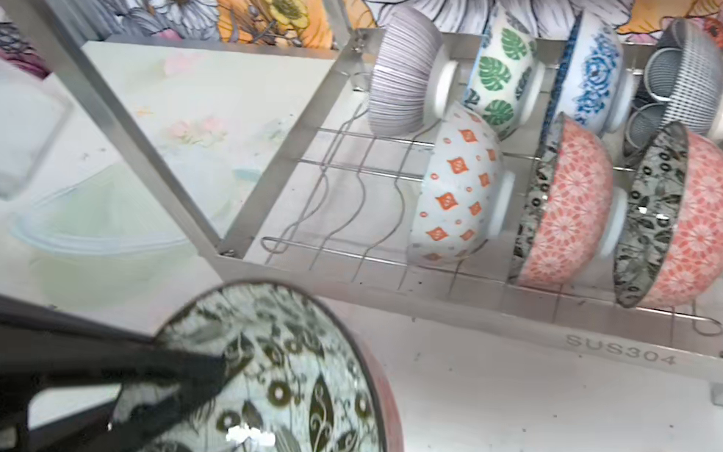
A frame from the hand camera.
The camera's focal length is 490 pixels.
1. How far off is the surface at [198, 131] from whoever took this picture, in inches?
24.5 in
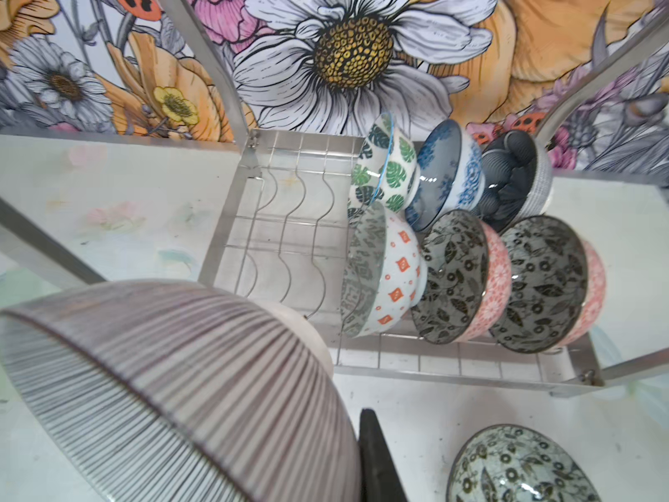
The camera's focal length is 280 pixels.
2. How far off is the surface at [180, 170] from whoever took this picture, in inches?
17.7 in
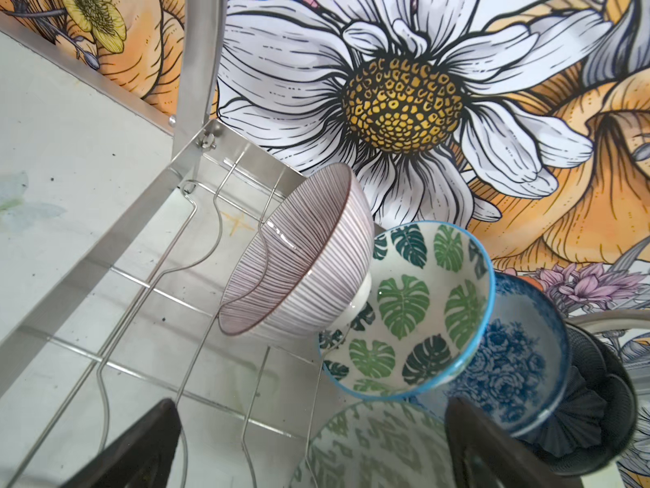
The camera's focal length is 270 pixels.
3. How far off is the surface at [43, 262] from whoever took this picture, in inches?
6.4 in
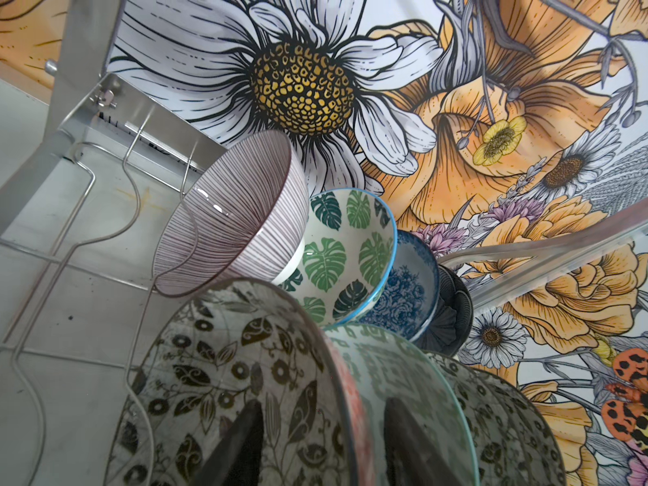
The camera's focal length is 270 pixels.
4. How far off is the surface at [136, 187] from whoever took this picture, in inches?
8.8 in
